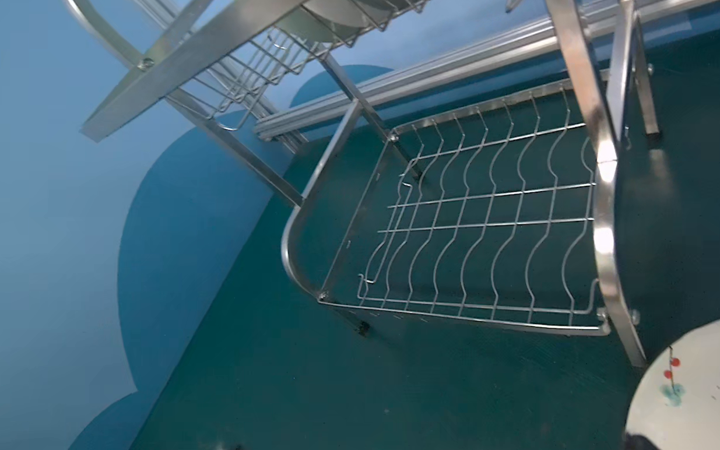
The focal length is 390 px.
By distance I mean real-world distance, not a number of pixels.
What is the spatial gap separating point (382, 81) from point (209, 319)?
508 mm

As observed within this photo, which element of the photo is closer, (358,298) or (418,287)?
(418,287)

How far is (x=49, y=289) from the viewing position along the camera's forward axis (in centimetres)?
68.9

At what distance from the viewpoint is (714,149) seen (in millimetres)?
317

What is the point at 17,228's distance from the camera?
0.670m

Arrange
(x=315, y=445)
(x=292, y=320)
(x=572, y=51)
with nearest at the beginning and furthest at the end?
(x=572, y=51)
(x=315, y=445)
(x=292, y=320)

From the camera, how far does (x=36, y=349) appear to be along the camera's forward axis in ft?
2.212

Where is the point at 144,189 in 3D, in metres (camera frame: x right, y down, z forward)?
(-0.375, -0.056, 0.780)

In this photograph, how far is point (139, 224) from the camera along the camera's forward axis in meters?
0.770

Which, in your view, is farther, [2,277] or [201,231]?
[201,231]

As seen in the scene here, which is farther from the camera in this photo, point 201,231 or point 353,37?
point 201,231

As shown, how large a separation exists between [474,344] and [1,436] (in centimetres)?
70.3

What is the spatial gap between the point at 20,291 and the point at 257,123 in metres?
0.481

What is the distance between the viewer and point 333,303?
42.3 centimetres

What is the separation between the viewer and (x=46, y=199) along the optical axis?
694 millimetres

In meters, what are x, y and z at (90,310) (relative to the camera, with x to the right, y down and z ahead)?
(-0.433, 0.135, 0.718)

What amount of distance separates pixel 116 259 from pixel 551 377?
2.368 feet

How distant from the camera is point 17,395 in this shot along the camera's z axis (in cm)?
65.8

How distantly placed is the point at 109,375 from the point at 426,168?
62.4 centimetres

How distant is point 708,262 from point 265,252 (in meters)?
0.682

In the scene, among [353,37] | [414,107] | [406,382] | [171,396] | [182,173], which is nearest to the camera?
[353,37]

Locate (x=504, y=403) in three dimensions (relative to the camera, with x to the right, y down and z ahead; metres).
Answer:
(0.130, 0.149, 0.328)

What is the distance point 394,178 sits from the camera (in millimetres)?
628
